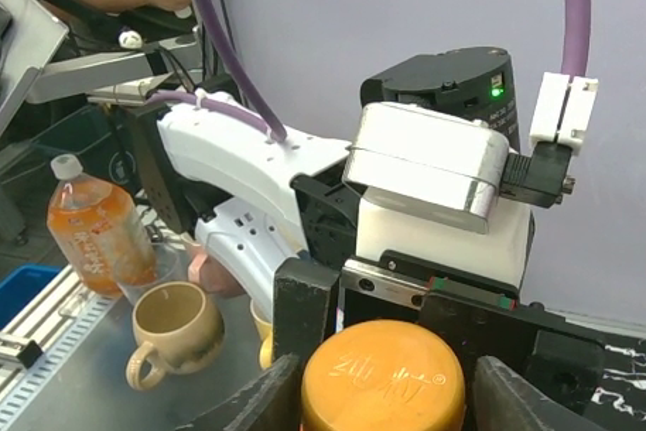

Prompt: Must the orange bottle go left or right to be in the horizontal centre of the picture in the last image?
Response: right

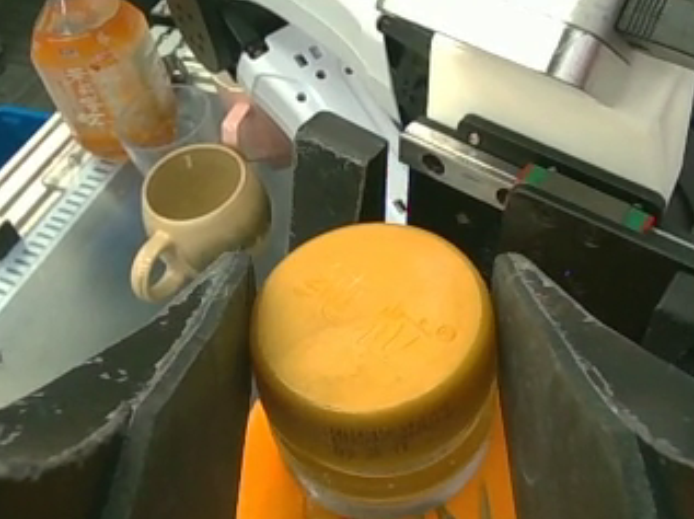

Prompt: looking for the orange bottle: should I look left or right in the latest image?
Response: left

